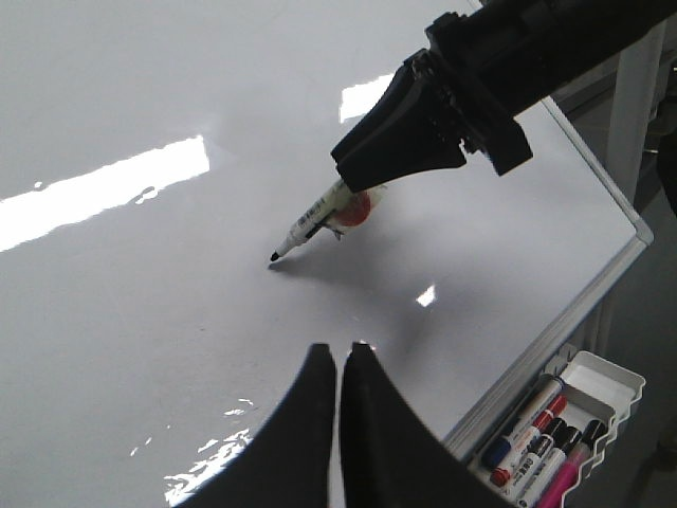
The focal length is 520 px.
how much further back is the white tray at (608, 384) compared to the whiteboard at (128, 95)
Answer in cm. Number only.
32.8

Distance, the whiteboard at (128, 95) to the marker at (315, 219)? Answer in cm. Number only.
15.0

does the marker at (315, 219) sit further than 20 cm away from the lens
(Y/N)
Y.

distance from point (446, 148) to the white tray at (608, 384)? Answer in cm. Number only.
53.2

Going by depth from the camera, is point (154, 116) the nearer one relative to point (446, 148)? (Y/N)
N.

